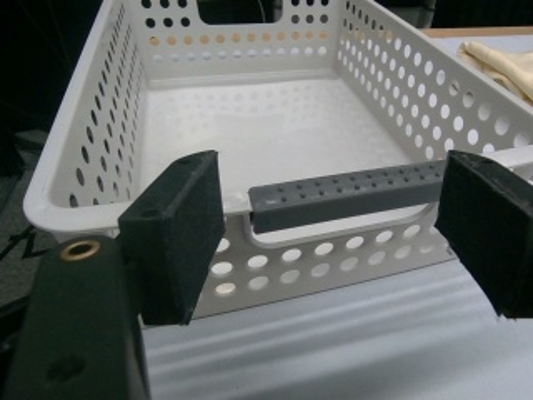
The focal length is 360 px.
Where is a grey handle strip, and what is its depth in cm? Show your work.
Position in the image: (307, 202)
Opposite edges: (345, 174), (351, 216)
Apparent size = √((351 − 345)² + (216 − 174)²) = 42 px
Real size ≈ 1.4 cm
Depth = focal length × real size / apparent size = 360 × 1.4 / 42 = 12.0 cm
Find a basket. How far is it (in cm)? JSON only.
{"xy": [322, 94], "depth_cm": 34.6}
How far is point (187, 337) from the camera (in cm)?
16.2
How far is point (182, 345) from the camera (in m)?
0.16
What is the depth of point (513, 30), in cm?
61.4
